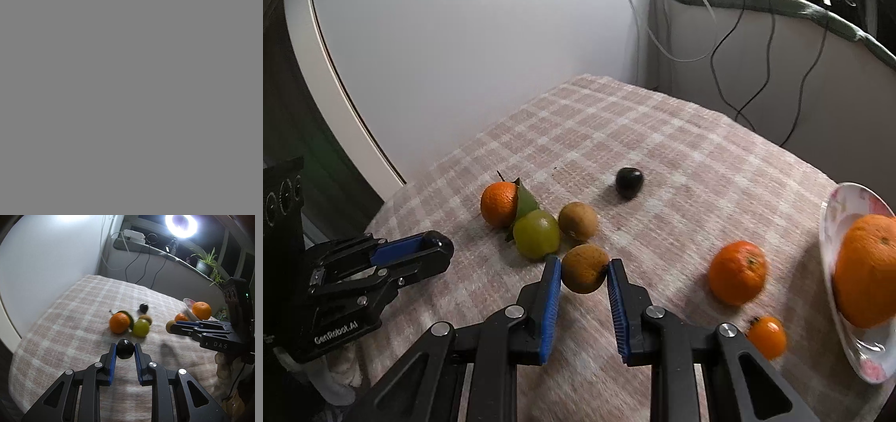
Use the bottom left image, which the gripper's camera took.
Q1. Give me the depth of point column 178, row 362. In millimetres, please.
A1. 156mm.

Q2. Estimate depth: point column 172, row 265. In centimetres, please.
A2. 52.1cm.

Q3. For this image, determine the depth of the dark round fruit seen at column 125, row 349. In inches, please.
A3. 4.3in.

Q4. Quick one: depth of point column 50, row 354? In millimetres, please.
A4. 110mm.

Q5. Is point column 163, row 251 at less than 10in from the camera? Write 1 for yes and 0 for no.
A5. 0

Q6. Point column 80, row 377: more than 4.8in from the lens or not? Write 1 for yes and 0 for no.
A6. 0

